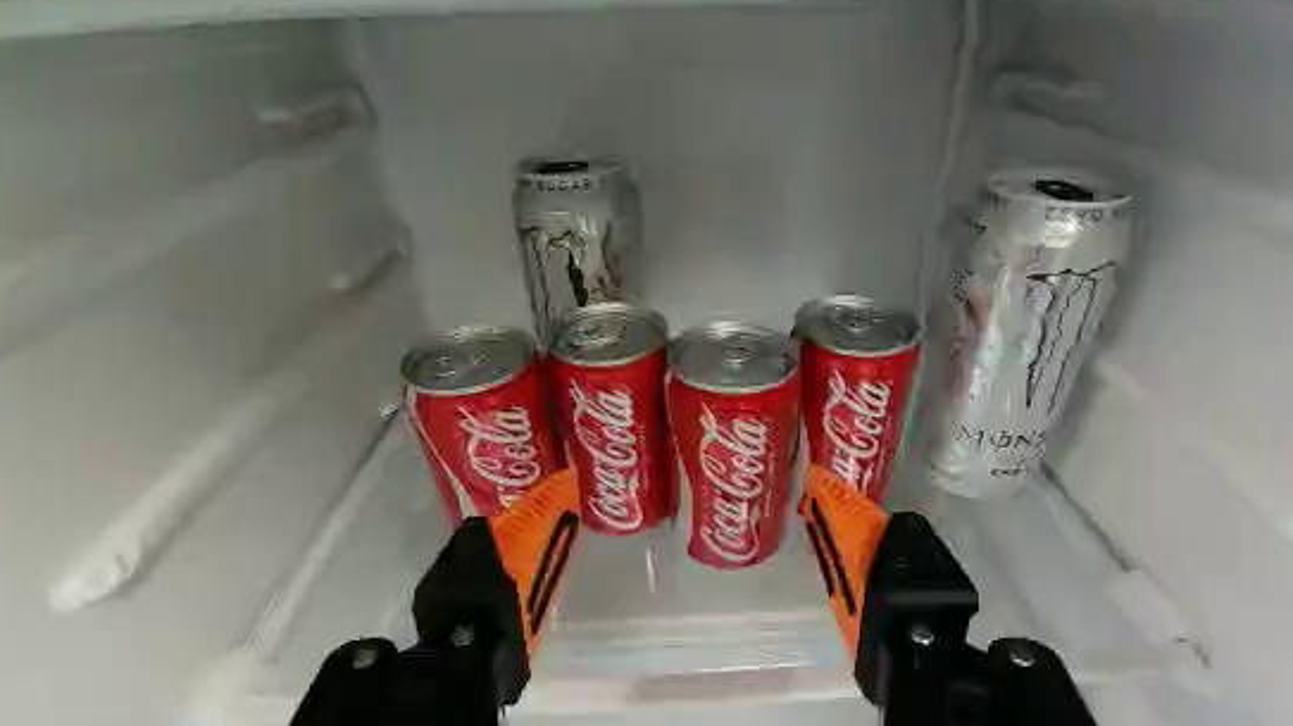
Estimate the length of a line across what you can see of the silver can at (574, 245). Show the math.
Physical size ≈ 6.0 cm
Opposite edges: (521, 253), (637, 237)
Size in pixels = √((637 - 521)² + (253 - 237)²) = 117 px
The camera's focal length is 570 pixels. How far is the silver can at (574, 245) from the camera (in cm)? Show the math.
Distance = focal length × physical size / size in pixels = 570 × 6.0 / 117 = 29.2 cm
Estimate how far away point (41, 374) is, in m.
0.162
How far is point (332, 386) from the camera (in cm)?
30.5
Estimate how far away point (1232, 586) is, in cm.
20.8
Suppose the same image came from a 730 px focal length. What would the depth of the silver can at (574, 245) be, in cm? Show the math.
Distance = focal length × physical size / size in pixels = 730 × 6.0 / 117 = 37.4 cm
